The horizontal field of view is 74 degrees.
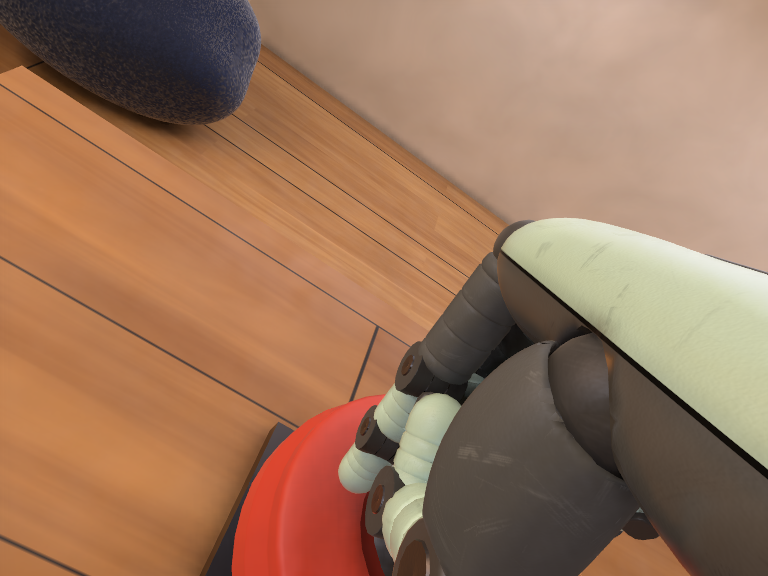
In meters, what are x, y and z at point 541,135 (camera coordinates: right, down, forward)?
(0.609, -0.590, 1.963)

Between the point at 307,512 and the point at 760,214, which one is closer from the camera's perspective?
the point at 307,512

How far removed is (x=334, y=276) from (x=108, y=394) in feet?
0.550

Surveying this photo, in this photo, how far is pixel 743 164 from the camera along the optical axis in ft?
6.091

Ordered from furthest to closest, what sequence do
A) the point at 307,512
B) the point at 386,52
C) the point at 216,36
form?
the point at 386,52, the point at 216,36, the point at 307,512

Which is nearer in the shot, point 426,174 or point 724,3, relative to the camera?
point 724,3

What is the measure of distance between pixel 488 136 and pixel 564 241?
204.3 centimetres

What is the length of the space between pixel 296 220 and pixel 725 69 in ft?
4.920

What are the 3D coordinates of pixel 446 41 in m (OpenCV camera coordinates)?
(0.226, -0.890, 1.833)

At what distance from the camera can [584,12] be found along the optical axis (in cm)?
167.7

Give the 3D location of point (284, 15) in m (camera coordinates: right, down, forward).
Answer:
(-0.374, -1.025, 1.909)

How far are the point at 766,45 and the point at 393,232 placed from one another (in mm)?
1328

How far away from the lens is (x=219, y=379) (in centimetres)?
27.0

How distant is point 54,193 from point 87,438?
0.143m

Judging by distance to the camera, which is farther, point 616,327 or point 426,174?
point 426,174

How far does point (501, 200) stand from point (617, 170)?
460 mm

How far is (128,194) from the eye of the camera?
12.14 inches

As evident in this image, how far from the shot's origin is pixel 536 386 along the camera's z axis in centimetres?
7.5

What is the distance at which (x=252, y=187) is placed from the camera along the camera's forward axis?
1488mm

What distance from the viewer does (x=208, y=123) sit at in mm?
1421

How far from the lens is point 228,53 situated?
4.260 ft

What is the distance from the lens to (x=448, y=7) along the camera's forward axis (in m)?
1.763

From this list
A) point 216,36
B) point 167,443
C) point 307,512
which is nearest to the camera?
point 307,512
